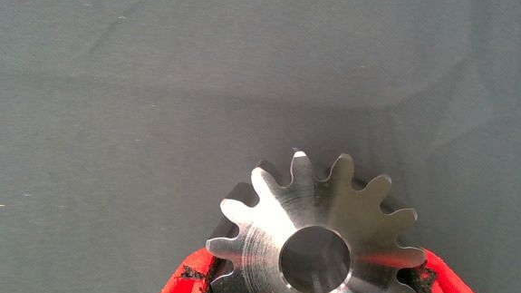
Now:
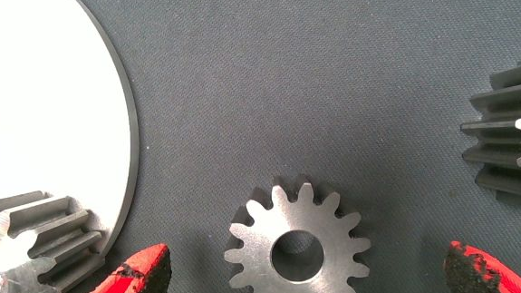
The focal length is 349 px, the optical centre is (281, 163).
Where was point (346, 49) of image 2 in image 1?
[109, 259]
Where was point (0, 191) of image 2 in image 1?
out of view
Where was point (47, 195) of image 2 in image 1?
out of view
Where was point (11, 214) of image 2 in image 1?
out of view
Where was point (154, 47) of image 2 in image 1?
out of view
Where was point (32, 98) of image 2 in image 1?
out of view
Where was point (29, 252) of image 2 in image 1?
out of view
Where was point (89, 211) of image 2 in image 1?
out of view
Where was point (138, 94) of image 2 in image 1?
out of view
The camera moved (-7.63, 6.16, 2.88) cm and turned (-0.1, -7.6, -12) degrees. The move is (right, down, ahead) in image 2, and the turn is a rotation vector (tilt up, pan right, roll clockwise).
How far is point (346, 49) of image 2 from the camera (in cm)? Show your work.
Match in image 1: (109, 259)
Lens distortion: small
With the camera's turn undone = (109, 259) rotated by (0.1, 7.6, 12) degrees = (148, 222)
Shift in x = 148 - 346 = -198 px
Pixels from centre = 148 - 281 = -133 px
Depth = (focal length · move right - pixels from centre · move ahead) / shift = (349 · (-7.63) - (-133) · 2.88) / (-198) = (-2662.87 - (-383.04)) / (-198) = -2279.83 / (-198) = 11.5 cm
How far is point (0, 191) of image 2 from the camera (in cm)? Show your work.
Match in image 1: out of view, so can't triangulate
Estimated depth ≈ 11.1 cm
